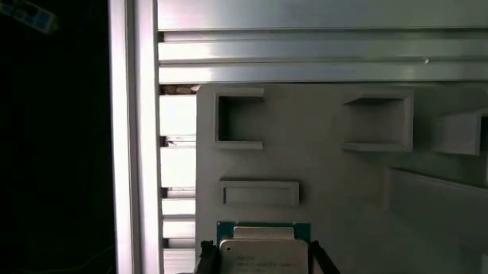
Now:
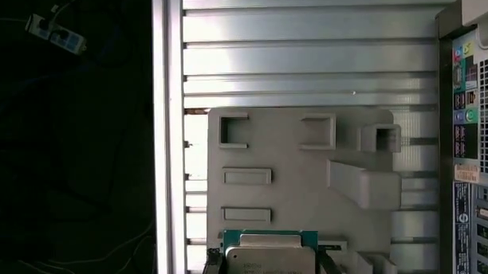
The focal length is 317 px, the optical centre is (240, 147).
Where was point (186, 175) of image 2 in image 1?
[164, 190]
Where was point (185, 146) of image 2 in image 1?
[161, 144]
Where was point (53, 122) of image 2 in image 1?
[21, 112]
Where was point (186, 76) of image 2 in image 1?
[162, 34]
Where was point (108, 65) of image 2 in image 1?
[84, 47]
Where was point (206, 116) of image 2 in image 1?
[195, 97]
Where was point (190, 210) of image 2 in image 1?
[169, 244]
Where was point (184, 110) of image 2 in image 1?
[159, 87]
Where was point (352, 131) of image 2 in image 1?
[423, 122]
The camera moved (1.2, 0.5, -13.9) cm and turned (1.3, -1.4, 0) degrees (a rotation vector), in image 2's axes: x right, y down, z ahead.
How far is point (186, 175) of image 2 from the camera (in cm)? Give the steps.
In image 1: (164, 190)
Lens distortion: small
With the camera's turn undone = (164, 190) rotated by (-1.3, 1.4, 0) degrees = (172, 197)
Disparity in y = 197 - 175 = 22 px
Pixels from centre = 197 - 147 = 50 px
Depth = (focal length * move down - pixels from centre * move ahead) / disparity = (317 * 0.5 - 50 * (-13.9)) / 22 = (158.5 - (-695)) / 22 = 853.5 / 22 = 38.8 cm
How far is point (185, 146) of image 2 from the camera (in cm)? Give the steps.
In image 1: (161, 144)
Lens distortion: small
With the camera's turn undone = (161, 144) rotated by (-1.3, 1.4, 0) degrees = (169, 151)
Disparity in x = 169 - 185 = -16 px
Pixels from centre = 169 - 240 = -71 px
Depth = (focal length * move right - pixels from centre * move ahead) / disparity = (317 * 1.2 - (-71) * (-13.9)) / (-16) = (380.4 - 986.9) / (-16) = -606.5 / (-16) = 37.9 cm
